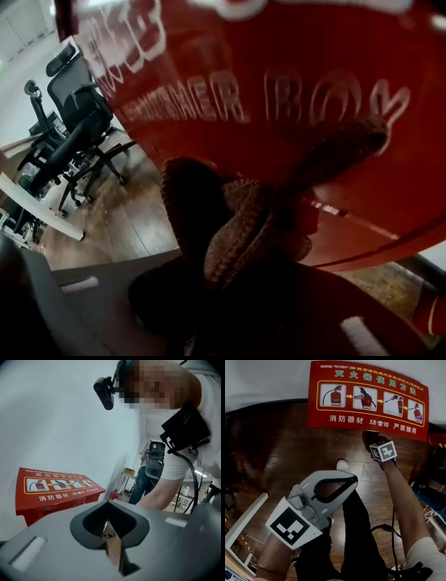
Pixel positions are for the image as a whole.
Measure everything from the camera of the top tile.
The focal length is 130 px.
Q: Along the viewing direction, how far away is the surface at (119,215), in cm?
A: ~50 centimetres
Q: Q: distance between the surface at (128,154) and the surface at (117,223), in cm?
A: ~64 centimetres
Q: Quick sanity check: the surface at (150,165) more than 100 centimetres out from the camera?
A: no
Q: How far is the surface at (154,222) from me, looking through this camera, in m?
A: ~0.44 metres
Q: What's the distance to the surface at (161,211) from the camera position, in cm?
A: ~47 centimetres
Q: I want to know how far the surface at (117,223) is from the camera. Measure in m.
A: ~0.47 metres
